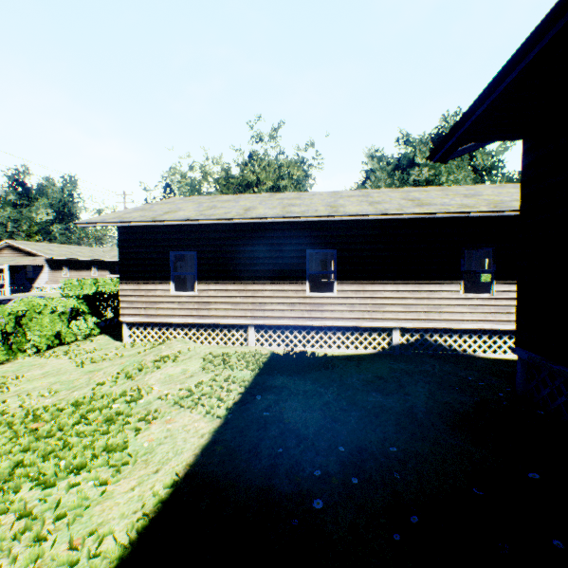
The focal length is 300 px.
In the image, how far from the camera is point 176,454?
3.48m

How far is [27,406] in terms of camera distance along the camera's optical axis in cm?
591

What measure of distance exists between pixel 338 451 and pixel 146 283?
1004cm

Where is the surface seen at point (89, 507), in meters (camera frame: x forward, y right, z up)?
(2.73, -1.73, -1.99)

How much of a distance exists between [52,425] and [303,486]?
369 cm

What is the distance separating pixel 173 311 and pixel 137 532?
30.9ft

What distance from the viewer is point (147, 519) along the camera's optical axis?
8.17 ft

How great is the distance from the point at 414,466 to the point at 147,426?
320 cm

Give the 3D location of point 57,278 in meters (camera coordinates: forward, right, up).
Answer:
(40.44, -29.64, 0.75)

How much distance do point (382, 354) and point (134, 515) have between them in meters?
8.86

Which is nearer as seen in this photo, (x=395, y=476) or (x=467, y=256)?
(x=395, y=476)

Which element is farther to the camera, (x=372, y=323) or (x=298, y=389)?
(x=372, y=323)

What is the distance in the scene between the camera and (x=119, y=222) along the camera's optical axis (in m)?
10.1

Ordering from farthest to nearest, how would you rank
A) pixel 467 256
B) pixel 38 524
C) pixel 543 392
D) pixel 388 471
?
pixel 467 256 > pixel 543 392 > pixel 388 471 > pixel 38 524

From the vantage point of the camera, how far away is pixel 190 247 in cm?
1112

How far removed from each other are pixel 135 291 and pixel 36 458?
864 cm

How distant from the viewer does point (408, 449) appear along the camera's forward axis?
3489 mm

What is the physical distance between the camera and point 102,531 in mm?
2418

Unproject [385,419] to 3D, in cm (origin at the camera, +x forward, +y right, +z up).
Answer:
(420, 142, -190)

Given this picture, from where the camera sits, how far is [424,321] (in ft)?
32.6

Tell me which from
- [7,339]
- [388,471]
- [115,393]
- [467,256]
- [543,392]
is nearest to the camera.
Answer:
[388,471]

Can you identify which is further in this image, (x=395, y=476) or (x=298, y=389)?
(x=298, y=389)

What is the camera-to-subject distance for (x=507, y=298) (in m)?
9.49
